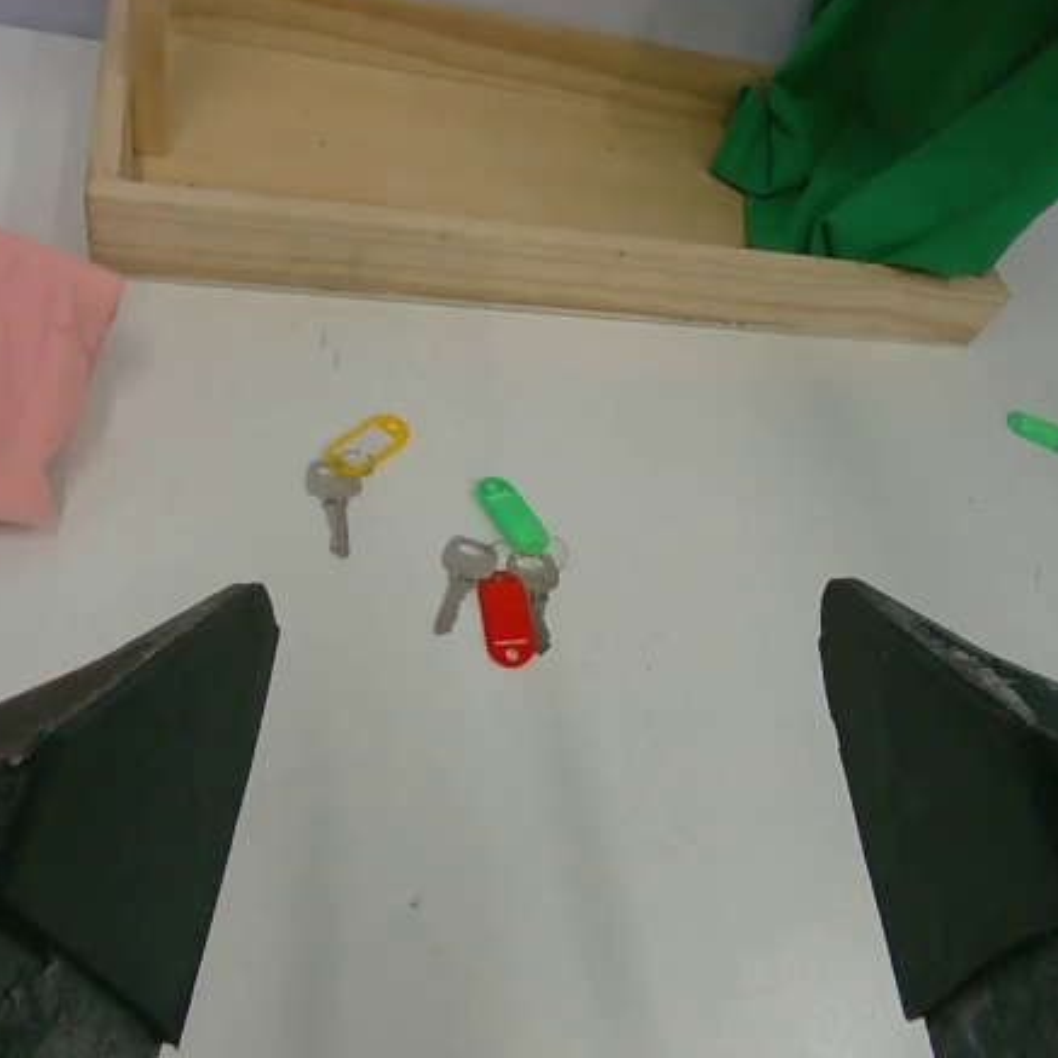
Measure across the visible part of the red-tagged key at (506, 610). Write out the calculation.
True size ≈ 4.6 cm
Edge pixels: (501, 571), (515, 667)
Size in pixels = sqrt((515 - 501)^2 + (667 - 571)^2) = 97 px
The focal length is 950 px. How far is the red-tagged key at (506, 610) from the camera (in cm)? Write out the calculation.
Distance from the camera = focal length * true size / size in pixels = 950 * 4.6 / 97 = 45.1 cm
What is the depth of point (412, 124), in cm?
62.1
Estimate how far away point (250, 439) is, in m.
0.45
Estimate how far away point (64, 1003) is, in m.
0.09
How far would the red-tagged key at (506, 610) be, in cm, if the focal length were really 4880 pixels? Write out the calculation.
Distance from the camera = focal length * true size / size in pixels = 4880 * 4.6 / 97 = 231.4 cm
